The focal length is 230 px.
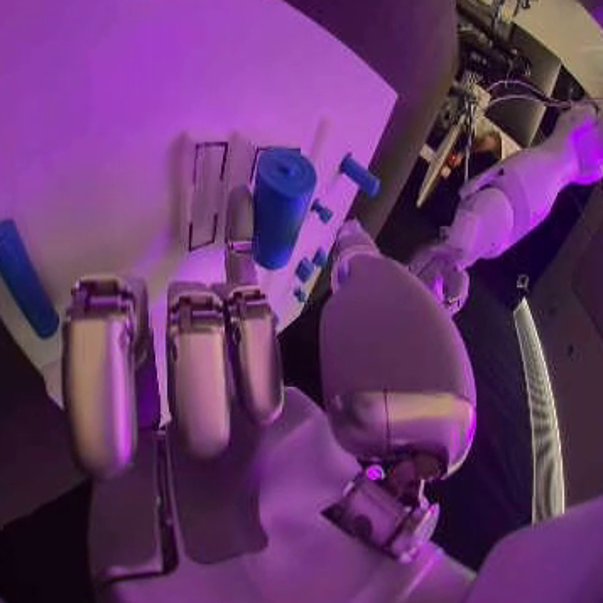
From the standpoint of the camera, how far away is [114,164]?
70 mm

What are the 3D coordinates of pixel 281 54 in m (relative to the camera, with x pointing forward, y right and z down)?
(0.098, -0.010, -0.112)

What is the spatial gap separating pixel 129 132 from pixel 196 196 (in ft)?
0.158

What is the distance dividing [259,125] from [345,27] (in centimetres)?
9.4

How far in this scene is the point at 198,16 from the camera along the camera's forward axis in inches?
2.23

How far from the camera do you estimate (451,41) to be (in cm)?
27.8

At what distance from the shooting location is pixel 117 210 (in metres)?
0.083

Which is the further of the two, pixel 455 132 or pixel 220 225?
pixel 455 132

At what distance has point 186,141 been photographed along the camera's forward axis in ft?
0.300

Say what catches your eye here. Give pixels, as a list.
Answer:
- blue cylinder (282,205)

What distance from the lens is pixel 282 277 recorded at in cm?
28.4

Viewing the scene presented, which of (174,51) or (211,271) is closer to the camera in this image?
(174,51)

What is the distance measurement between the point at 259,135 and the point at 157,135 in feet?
0.213

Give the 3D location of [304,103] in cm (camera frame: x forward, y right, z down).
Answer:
(13.6, 0.4, -11.1)

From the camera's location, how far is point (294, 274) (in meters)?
0.307

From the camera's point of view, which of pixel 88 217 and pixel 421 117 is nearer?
pixel 88 217

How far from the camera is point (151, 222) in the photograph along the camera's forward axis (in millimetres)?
102

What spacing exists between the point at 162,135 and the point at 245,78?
0.051m
